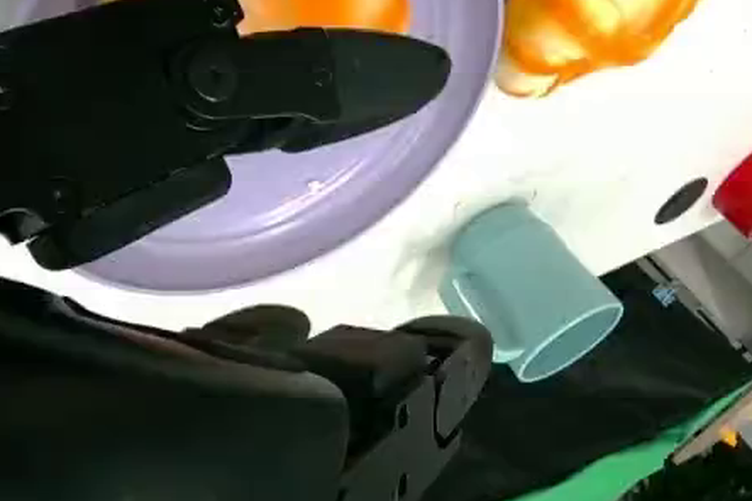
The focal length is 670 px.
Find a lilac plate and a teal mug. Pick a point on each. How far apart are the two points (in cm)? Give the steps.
Lilac plate: at (292, 205), depth ≈ 31.3 cm
Teal mug: at (515, 278), depth ≈ 41.4 cm
Difference across the image ≈ 13.4 cm
Depth difference = 41.4 - 31.3 = 10.1 cm
Distance = sqrt(difference across the image^2 + depth difference^2) = sqrt(13.4^2 + 10.1^2) = 16.8 cm
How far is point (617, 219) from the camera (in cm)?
55.7
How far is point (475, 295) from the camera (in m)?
0.427
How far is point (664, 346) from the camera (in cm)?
100.0
